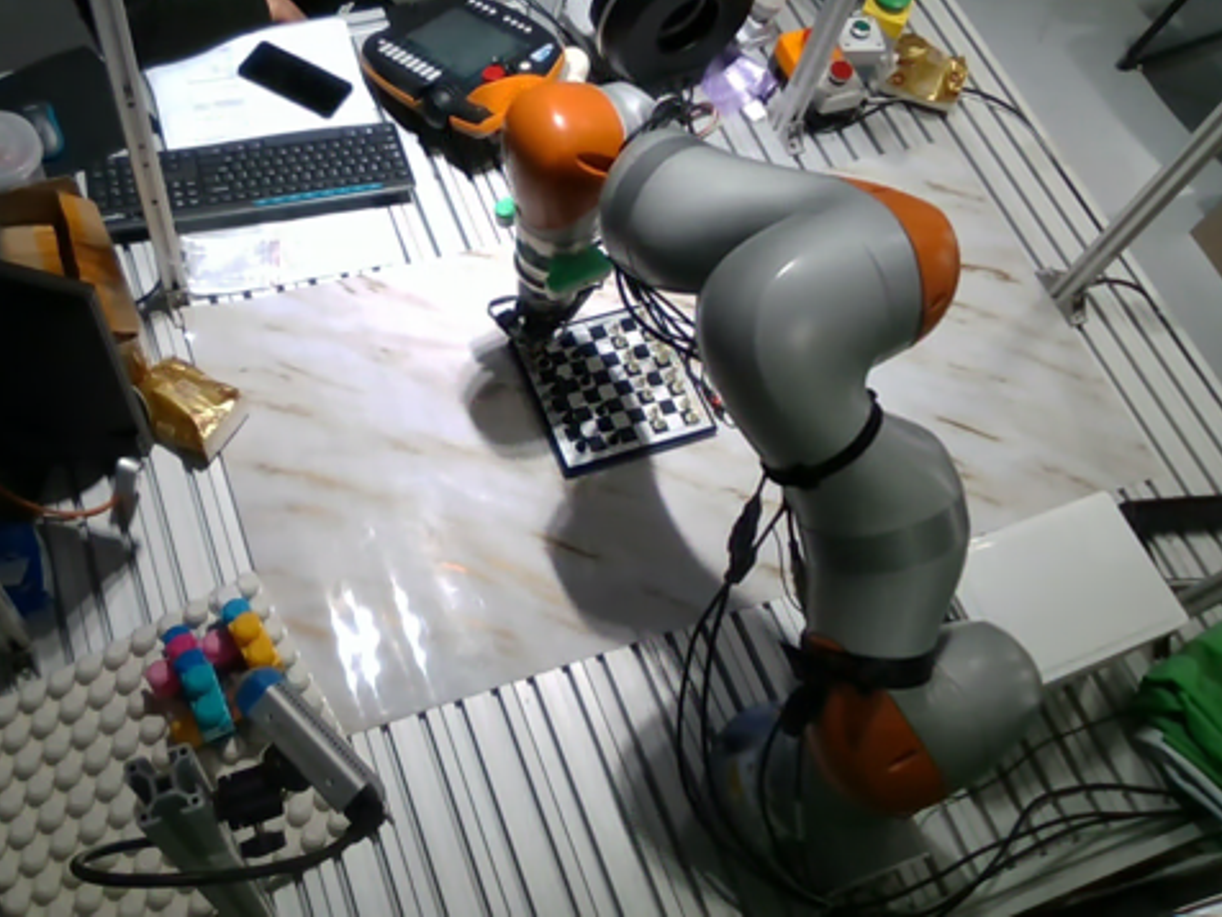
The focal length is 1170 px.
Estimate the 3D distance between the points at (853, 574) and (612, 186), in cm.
39.5
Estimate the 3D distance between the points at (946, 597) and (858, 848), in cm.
35.3
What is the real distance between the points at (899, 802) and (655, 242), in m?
0.505
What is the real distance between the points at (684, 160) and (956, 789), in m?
0.569
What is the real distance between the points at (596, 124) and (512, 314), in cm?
33.9
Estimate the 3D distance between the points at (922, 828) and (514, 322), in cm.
74.5
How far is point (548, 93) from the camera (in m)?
1.133
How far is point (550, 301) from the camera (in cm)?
138.4
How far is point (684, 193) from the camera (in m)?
0.982
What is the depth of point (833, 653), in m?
0.953
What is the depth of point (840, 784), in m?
0.960
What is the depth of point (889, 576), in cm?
91.5
